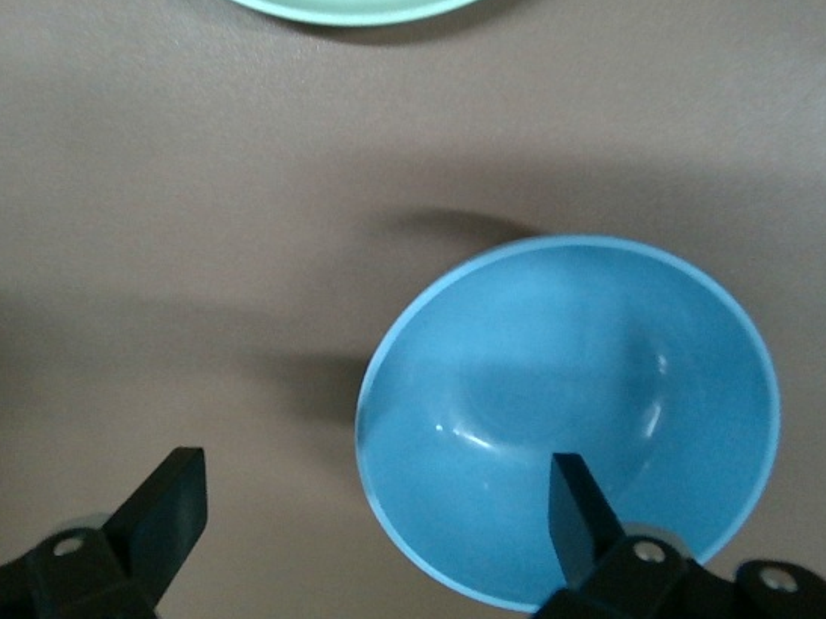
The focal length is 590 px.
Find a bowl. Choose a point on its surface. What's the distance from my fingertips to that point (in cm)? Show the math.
Where the fingertips would meet: pixel (378, 484), depth ≈ 16.4 cm
Bowl: pixel (570, 408), depth ≈ 24.0 cm
Forward = object depth - fingertip depth = 24.0 - 16.4 = 7.6 cm
Right of the fingertips ≈ 7.4 cm
Down from the fingertips ≈ -0.3 cm
Straight-line distance = √(forward² + right² + down²) = √(7.6² + 7.4² + (-0.3)²) = 10.6 cm
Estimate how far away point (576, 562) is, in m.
0.12
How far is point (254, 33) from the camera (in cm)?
21.0
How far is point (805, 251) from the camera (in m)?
0.23
